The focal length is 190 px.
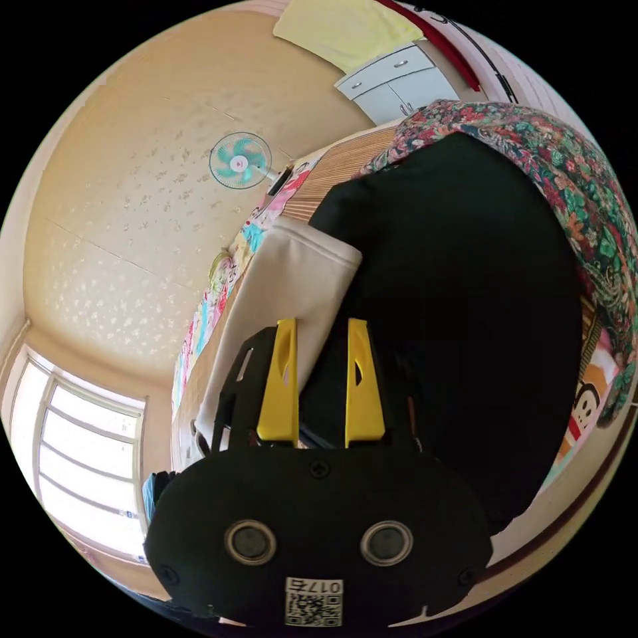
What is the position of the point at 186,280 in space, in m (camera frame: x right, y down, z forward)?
(-1.126, -0.385, 1.314)

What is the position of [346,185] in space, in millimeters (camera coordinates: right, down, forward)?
(41, -211, 234)

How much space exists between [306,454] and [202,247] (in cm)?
164.2

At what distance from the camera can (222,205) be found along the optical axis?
43.86 inches

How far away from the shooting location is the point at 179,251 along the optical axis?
3.807 ft

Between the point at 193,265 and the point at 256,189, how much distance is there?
78.3 centimetres

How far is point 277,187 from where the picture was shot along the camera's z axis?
3.090ft

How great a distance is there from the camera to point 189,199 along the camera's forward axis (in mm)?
972

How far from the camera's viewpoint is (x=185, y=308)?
1437mm

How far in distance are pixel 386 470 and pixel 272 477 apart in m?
0.033

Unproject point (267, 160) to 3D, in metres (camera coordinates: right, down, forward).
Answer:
(-0.308, -0.973, 0.818)

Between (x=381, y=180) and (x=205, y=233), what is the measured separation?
1483 mm

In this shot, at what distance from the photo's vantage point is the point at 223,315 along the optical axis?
0.782 meters

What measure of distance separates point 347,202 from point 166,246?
1.580 meters

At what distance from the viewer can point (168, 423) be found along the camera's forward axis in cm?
145.4

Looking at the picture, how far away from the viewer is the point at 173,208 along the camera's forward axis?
955mm

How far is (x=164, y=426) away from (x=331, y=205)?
238.4 centimetres

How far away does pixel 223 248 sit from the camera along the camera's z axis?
1.313 m
